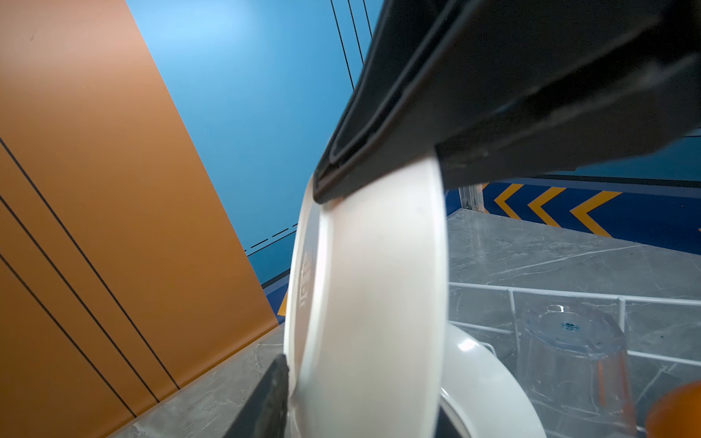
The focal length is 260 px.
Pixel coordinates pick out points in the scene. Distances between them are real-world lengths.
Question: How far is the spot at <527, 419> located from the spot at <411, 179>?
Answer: 197 mm

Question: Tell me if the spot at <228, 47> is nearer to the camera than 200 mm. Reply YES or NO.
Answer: NO

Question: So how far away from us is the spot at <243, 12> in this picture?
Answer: 422 mm

